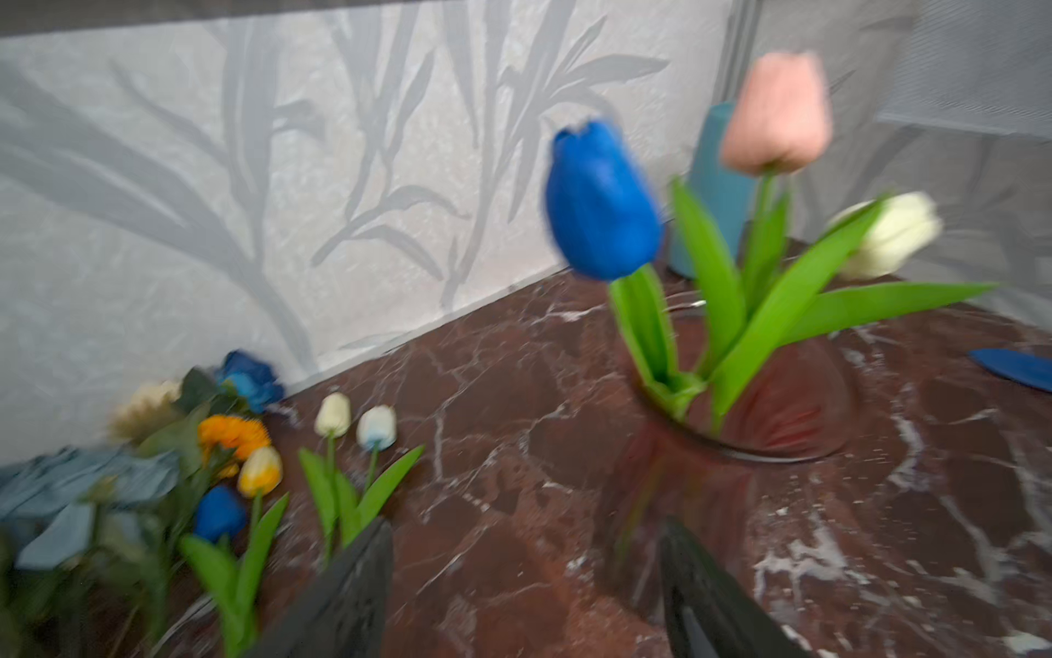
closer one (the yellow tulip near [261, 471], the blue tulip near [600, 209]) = blue tulip
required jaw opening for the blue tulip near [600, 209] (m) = 0.028
